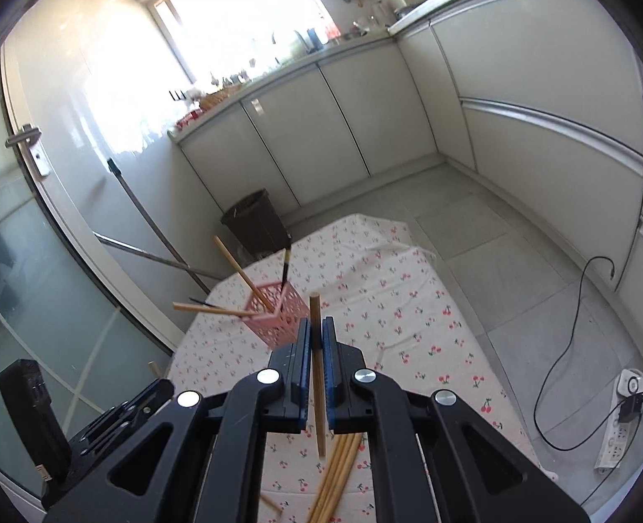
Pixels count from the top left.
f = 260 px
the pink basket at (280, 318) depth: 0.351 meters.
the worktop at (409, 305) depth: 0.376 meters.
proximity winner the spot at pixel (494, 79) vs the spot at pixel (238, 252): The spot at pixel (494, 79).
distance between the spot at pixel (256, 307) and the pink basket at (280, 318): 0.068 meters.
